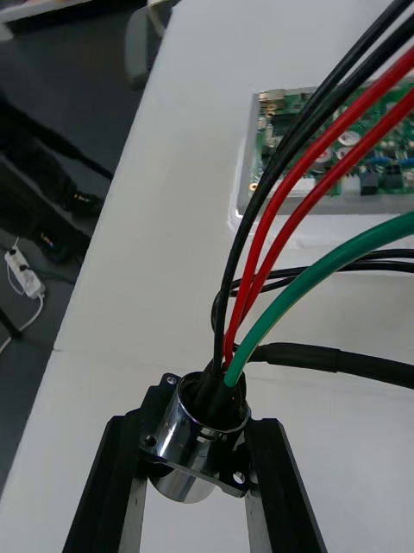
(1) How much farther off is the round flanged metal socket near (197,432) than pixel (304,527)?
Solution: 0.026 m farther.
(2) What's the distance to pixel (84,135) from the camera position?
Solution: I'd say 1.794 m.
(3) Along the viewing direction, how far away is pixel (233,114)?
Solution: 0.606 m from the camera.
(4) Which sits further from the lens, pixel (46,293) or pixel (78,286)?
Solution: That would be pixel (46,293).
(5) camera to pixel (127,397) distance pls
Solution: About 0.416 m from the camera.
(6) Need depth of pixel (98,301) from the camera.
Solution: 0.494 m.
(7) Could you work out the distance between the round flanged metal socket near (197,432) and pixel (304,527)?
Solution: About 0.035 m, straight-line.
